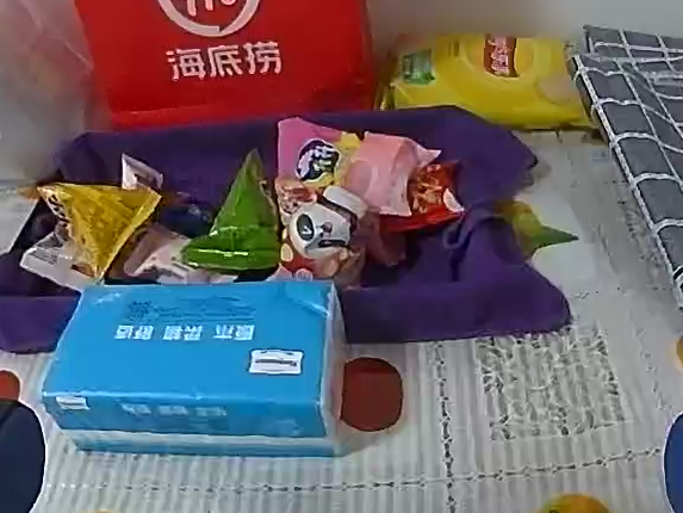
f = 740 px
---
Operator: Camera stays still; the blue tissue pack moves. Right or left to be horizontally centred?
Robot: right
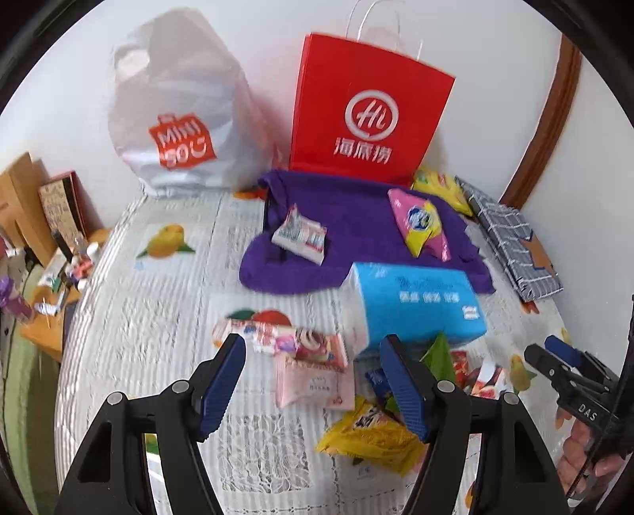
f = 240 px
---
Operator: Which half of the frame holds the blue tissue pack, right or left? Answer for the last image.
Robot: right
